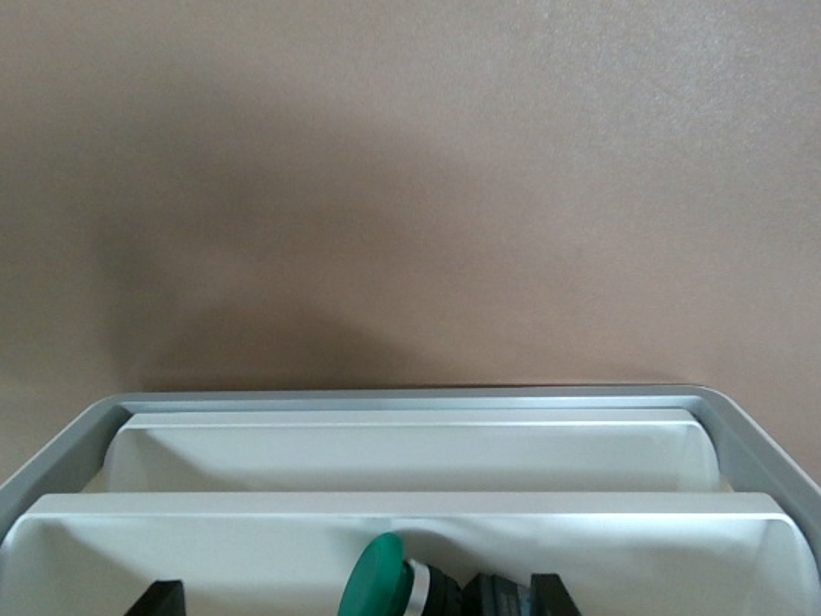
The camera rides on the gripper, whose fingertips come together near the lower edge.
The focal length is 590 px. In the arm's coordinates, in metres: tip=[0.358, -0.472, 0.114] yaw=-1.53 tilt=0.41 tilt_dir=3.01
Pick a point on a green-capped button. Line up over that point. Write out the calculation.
Green-capped button: pixel (382, 577)
Going straight down, the gripper lands at: (361, 590)
Offset right in the picture ≈ 0.005 m
Offset up in the picture ≈ -0.006 m (measured parallel to the ground, though from here the point appears above the landing spot)
Picture right, in the arm's axes = (cos(yaw), sin(yaw)) = (cos(-1.53), sin(-1.53)) = (0.041, -0.999)
Picture up, in the arm's axes = (-sin(yaw), cos(yaw)) = (0.999, 0.041)
Move = offset right · picture right + offset up · picture up = 0.005 · (0.041, -0.999) + (-0.006) · (0.999, 0.041) = (-0.006, -0.005) m
Goal = tip + move = (0.358, -0.472) + (-0.006, -0.005) = (0.352, -0.477) m
Length of the move = √((-0.006)² + (-0.005)²) = 0.008 m
Already lined up (within 0.02 m)? 0.008 < 0.02, so yes
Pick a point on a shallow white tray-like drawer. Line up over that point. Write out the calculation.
Shallow white tray-like drawer: pixel (651, 449)
Going straight down, the gripper lands at: (361, 590)
Offset right in the picture ≈ 0.110 m
Offset up in the picture ≈ -0.015 m (measured parallel to the ground, though from here the point appears above the landing spot)
Picture right, in the arm's axes = (cos(yaw), sin(yaw)) = (cos(-1.53), sin(-1.53)) = (0.041, -0.999)
Picture up, in the arm's axes = (-sin(yaw), cos(yaw)) = (0.999, 0.041)
Move = offset right · picture right + offset up · picture up = 0.110 · (0.041, -0.999) + (-0.015) · (0.999, 0.041) = (-0.010, -0.111) m
Goal = tip + move = (0.358, -0.472) + (-0.010, -0.111) = (0.348, -0.583) m
Length of the move = √((-0.010)² + (-0.111)²) = 0.111 m
Already lined up (within 0.02 m)? 0.111 ≥ 0.02, so no
